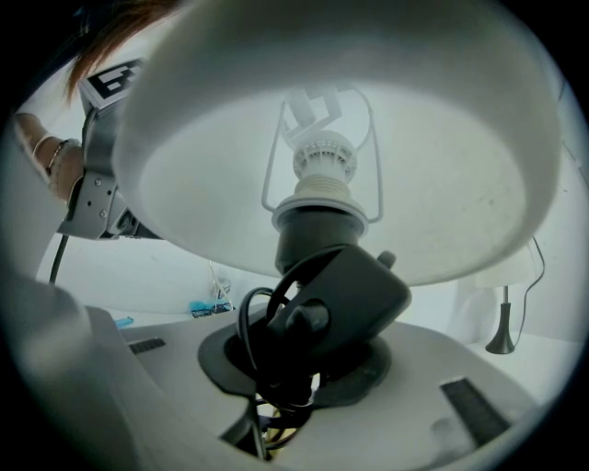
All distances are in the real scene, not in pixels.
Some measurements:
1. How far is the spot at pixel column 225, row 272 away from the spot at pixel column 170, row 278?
That's roughly 24.7 cm.
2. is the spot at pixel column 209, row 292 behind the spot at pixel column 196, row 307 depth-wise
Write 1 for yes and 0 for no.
1
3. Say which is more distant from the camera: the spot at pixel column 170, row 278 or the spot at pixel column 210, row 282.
It's the spot at pixel column 210, row 282.
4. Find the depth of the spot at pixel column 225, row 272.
It's about 60.2 cm away.
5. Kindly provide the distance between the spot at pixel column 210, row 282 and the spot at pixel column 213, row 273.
approx 4.4 cm
